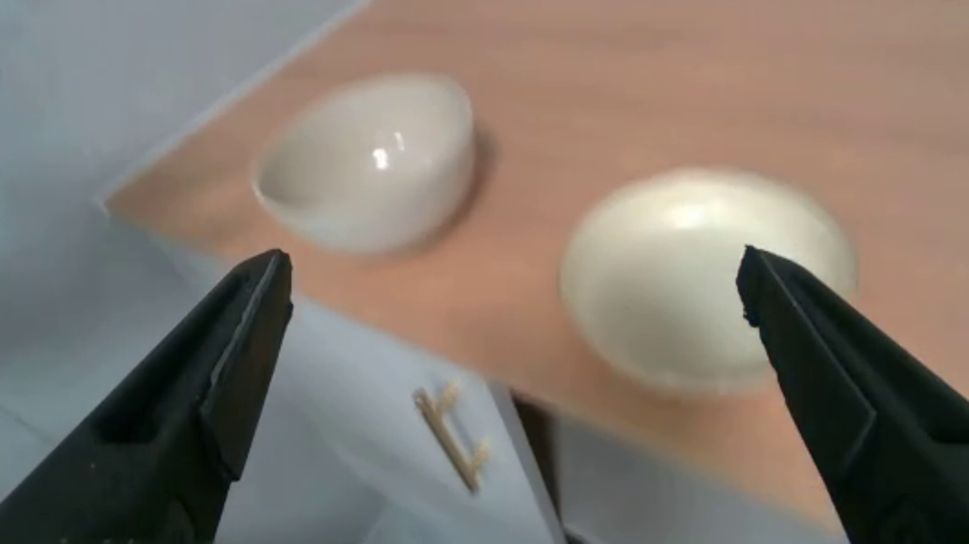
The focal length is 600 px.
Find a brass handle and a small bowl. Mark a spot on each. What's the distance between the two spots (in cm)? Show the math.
Brass handle: pixel (434, 408), depth: about 39.5 cm
Small bowl: pixel (365, 170), depth: about 42.2 cm
Difference in the image plane: about 17.1 cm
Depth difference = 42.2 - 39.5 = 2.7 cm
Total distance = sqrt(difference in the image plane^2 + depth difference^2) = sqrt(17.1^2 + 2.7^2) = 17.3 cm
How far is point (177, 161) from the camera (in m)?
0.543
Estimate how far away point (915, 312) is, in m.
0.264
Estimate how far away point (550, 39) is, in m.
0.548
